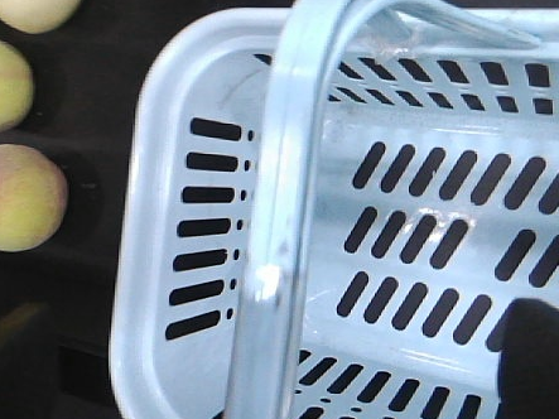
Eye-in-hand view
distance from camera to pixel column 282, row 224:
5.6 in
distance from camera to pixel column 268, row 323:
5.7 in
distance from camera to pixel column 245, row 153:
13.3 in
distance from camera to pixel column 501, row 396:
4.6 in
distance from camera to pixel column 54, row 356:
4.5 in
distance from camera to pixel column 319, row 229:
15.8 in
